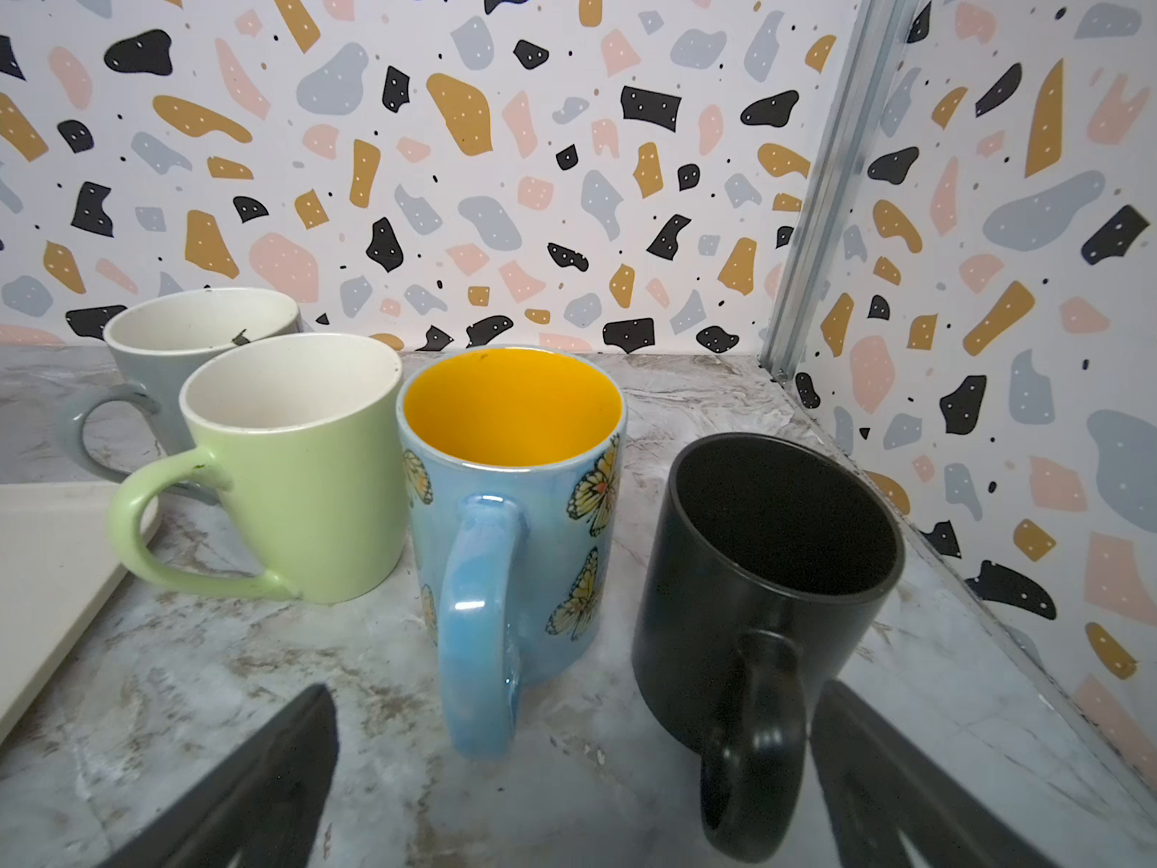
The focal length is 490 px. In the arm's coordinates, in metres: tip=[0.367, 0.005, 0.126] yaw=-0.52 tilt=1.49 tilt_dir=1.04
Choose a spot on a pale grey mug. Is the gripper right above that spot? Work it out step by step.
Pale grey mug: pixel (178, 330)
Spot straight below the gripper: below the image
Error right in the image ≈ -0.217 m
Error up in the image ≈ 0.195 m
Image right, in the arm's axes = (cos(yaw), sin(yaw)) = (cos(-0.52), sin(-0.52)) = (0.868, -0.497)
Image up, in the arm's axes = (-sin(yaw), cos(yaw)) = (0.497, 0.868)
Move = error right × image right + error up × image up = -0.217 × (0.868, -0.497) + 0.195 × (0.497, 0.868) = (-0.091, 0.277) m
New position = tip + move = (0.367, 0.005) + (-0.091, 0.277) = (0.276, 0.282) m
Length of the move = √((-0.091)² + 0.277²) = 0.292 m
Lined up (within 0.02 m)? 0.292 ≥ 0.02, so no
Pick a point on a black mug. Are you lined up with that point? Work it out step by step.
Black mug: pixel (748, 516)
Spot straight below the gripper: below the image
Error right in the image ≈ 0.080 m
Error up in the image ≈ 0.116 m
Image right, in the arm's axes = (cos(yaw), sin(yaw)) = (cos(-0.52), sin(-0.52)) = (0.868, -0.497)
Image up, in the arm's axes = (-sin(yaw), cos(yaw)) = (0.497, 0.868)
Move = error right × image right + error up × image up = 0.080 × (0.868, -0.497) + 0.116 × (0.497, 0.868) = (0.127, 0.061) m
New position = tip + move = (0.367, 0.005) + (0.127, 0.061) = (0.494, 0.066) m
Length of the move = √(0.127² + 0.061²) = 0.141 m
Lined up (within 0.02 m)? 0.141 ≥ 0.02, so no
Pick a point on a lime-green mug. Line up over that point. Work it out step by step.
Lime-green mug: pixel (290, 402)
Spot straight below the gripper: below the image
Error right in the image ≈ -0.133 m
Error up in the image ≈ 0.143 m
Image right, in the arm's axes = (cos(yaw), sin(yaw)) = (cos(-0.52), sin(-0.52)) = (0.868, -0.497)
Image up, in the arm's axes = (-sin(yaw), cos(yaw)) = (0.497, 0.868)
Move = error right × image right + error up × image up = -0.133 × (0.868, -0.497) + 0.143 × (0.497, 0.868) = (-0.044, 0.190) m
New position = tip + move = (0.367, 0.005) + (-0.044, 0.190) = (0.323, 0.195) m
Length of the move = √((-0.044)² + 0.190²) = 0.195 m
Lined up already (within 0.02 m)? 0.195 ≥ 0.02, so no
